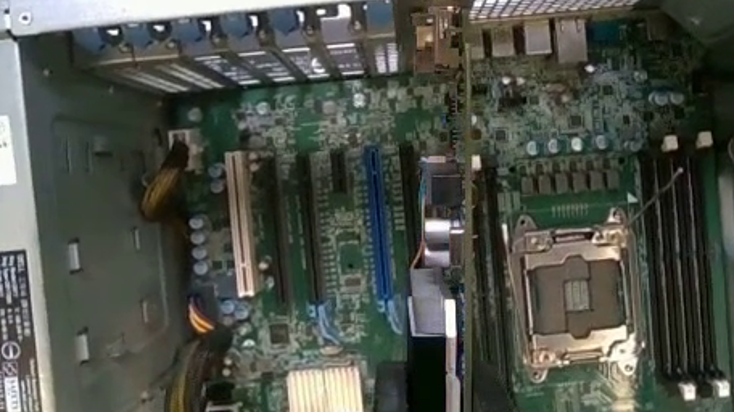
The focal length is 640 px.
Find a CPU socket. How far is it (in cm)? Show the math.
Location: (572, 276)
Edges: (570, 229), (580, 360)
Size in pixels = sqrt((580 - 570)**2 + (360 - 229)**2) = 131 px
Real size ~ 8.0 cm
Depth = focal length * real size / size in pixels = 640 * 8.0 / 131 = 39.1 cm
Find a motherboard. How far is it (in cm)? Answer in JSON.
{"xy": [593, 144], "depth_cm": 38.0}
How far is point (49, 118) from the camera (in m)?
0.255
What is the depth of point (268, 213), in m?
0.381
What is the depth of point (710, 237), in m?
0.384
